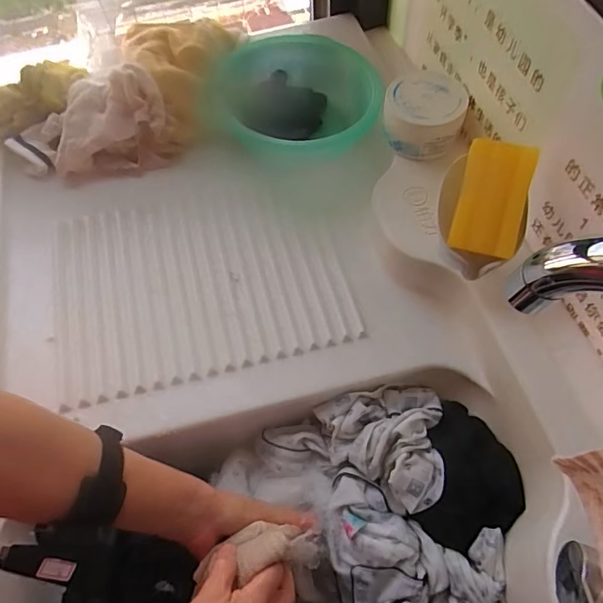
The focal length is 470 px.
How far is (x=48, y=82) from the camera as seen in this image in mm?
666

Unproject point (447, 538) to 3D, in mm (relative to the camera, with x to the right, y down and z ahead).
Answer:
(149, 242, 483)

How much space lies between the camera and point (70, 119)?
643 mm

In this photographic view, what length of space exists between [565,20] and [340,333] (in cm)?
34.7

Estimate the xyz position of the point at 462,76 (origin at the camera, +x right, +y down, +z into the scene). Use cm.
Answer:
(19.5, -27.2, 57.4)

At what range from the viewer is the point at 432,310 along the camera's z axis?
530 millimetres

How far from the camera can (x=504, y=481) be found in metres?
0.483

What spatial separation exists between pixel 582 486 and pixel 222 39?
2.291 feet

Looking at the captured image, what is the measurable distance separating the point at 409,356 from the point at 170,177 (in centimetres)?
40.0

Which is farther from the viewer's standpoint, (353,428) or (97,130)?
(97,130)

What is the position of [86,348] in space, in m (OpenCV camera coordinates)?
(-0.240, 0.052, 0.528)

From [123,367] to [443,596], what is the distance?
406mm

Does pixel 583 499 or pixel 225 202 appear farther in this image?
pixel 225 202

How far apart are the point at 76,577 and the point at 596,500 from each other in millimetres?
369

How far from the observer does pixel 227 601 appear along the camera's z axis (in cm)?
36.2

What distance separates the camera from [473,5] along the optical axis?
0.507m

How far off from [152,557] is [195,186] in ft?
1.456

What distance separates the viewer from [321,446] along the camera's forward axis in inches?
20.82

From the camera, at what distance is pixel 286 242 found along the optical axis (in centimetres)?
58.7

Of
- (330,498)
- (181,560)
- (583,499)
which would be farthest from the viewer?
(330,498)

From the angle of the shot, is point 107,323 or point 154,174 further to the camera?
point 154,174

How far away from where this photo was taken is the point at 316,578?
0.503 metres

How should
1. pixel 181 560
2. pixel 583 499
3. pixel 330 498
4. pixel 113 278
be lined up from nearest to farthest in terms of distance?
1. pixel 583 499
2. pixel 181 560
3. pixel 330 498
4. pixel 113 278
